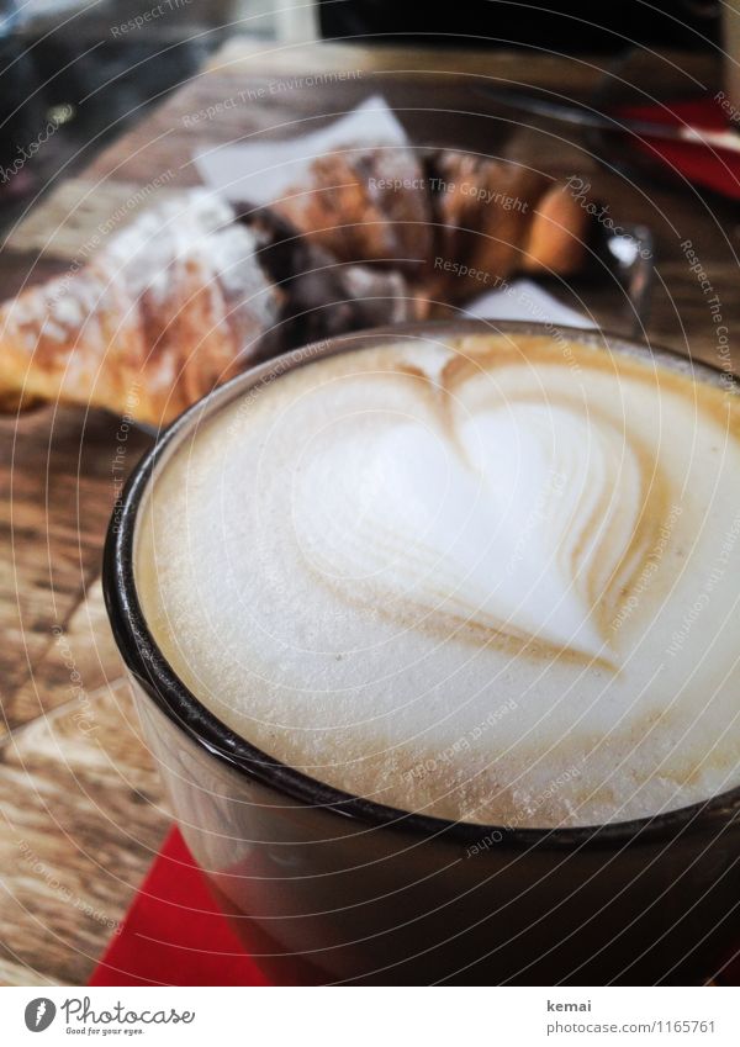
Is the croissant at (x=364, y=206) small enough across to fit a 1.3 inches opening? Write 1 for yes and 0 for no.
Answer:
0
The white napkin at (x=294, y=154) and the croissant at (x=364, y=206): distance?
Answer:
2.0 inches
